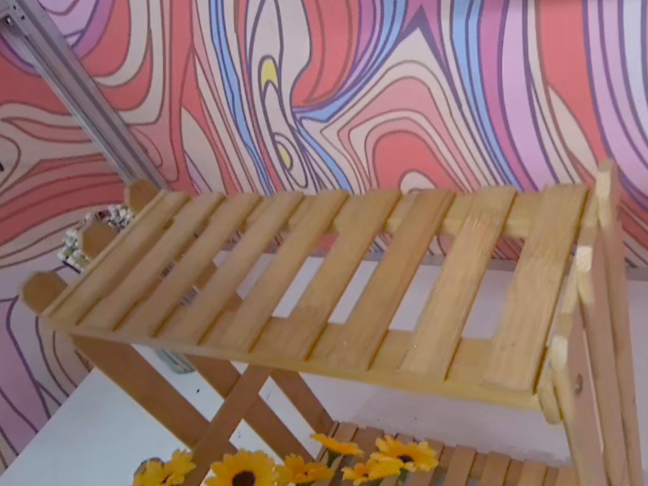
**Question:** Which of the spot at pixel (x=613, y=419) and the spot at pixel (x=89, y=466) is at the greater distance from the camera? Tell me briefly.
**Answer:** Probably the spot at pixel (x=89, y=466).

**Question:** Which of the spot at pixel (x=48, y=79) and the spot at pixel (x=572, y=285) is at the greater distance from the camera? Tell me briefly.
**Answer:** Probably the spot at pixel (x=48, y=79).

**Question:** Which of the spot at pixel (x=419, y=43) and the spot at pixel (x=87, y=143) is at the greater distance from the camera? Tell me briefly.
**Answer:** Probably the spot at pixel (x=87, y=143).

